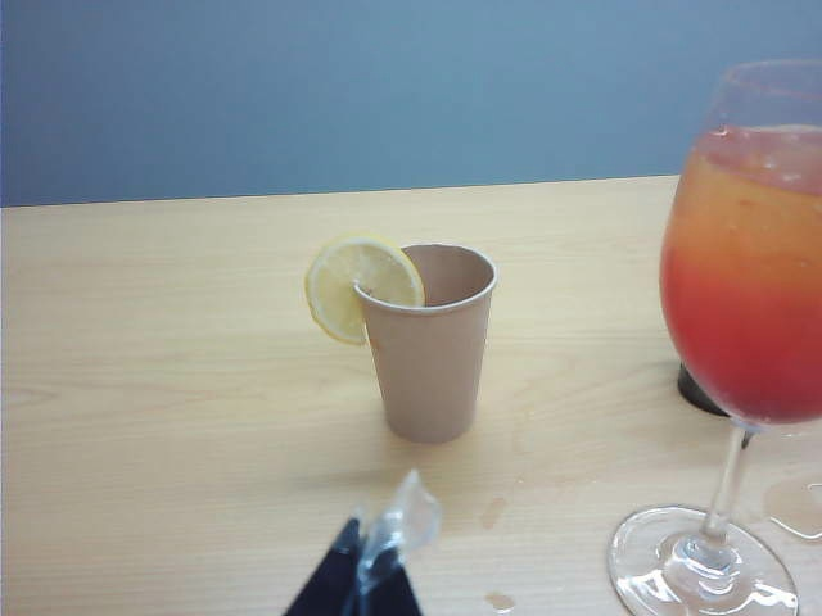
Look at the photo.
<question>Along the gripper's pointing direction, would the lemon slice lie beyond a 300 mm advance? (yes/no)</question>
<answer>no</answer>
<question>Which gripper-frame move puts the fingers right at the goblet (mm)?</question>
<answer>right by 92 mm, up by 9 mm, forward by 70 mm</answer>
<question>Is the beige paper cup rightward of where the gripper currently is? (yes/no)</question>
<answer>yes</answer>
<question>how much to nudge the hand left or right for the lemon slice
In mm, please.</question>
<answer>left by 27 mm</answer>
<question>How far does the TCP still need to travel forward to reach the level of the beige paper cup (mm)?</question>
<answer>around 173 mm</answer>
